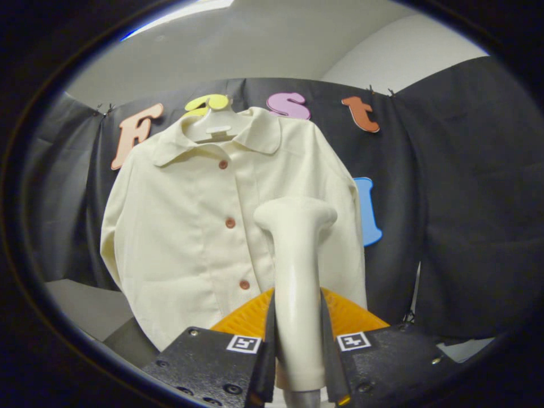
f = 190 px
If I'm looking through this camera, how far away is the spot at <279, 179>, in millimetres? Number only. 292
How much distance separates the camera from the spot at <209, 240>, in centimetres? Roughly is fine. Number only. 25
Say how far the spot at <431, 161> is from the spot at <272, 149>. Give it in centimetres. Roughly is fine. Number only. 86
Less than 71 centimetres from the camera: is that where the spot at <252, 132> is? yes
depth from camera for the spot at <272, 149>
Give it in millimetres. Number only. 304
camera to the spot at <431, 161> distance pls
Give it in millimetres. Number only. 645
